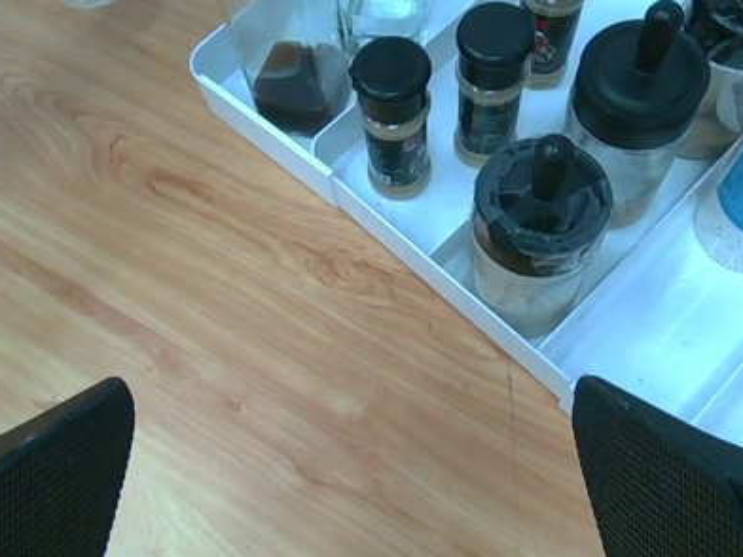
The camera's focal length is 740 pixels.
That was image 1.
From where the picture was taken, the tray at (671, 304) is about 41.9 centimetres away.
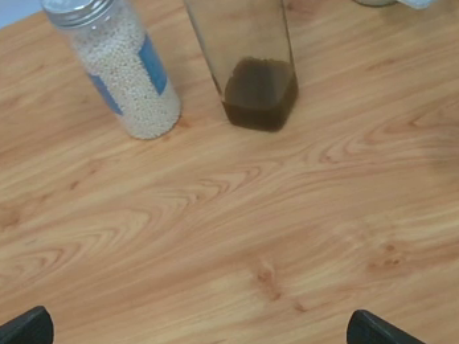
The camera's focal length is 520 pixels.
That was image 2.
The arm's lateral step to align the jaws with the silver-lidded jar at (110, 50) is 7.0 centimetres left.
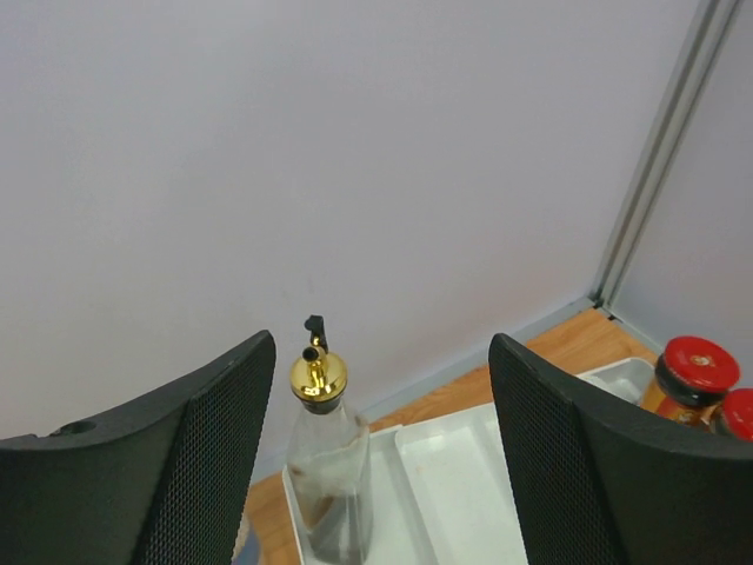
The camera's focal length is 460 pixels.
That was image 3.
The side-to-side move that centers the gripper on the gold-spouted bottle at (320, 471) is 4.3 centimetres left.
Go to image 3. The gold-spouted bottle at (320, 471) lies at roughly 31.6 centimetres from the camera.
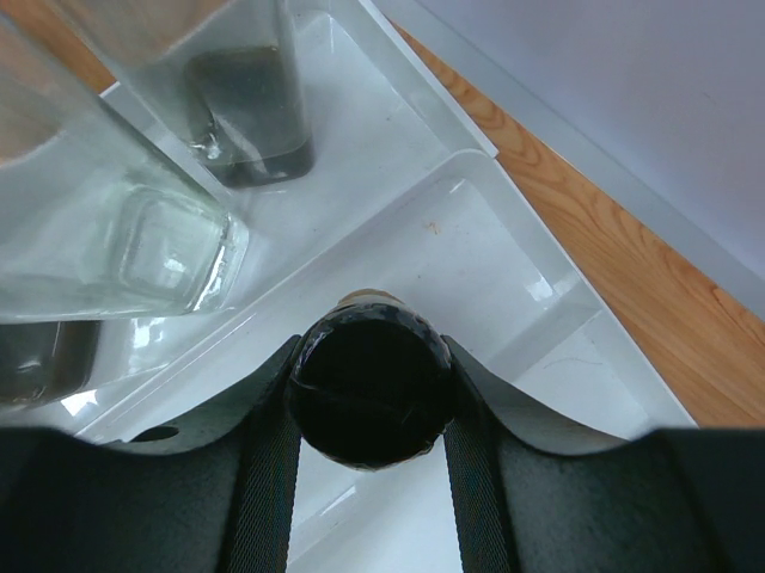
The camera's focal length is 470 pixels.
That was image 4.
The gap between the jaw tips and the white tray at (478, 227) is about 12.6 centimetres.
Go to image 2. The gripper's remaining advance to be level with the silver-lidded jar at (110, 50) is 28.2 centimetres.
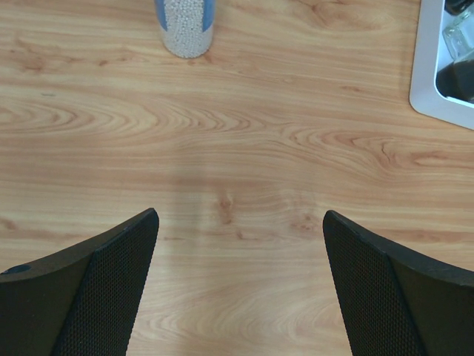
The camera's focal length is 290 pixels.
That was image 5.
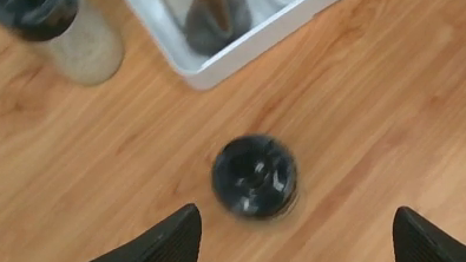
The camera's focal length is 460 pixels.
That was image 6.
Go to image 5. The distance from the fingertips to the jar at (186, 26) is 22.0 centimetres.
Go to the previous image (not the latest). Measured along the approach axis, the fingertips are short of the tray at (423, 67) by 25.5 centimetres.
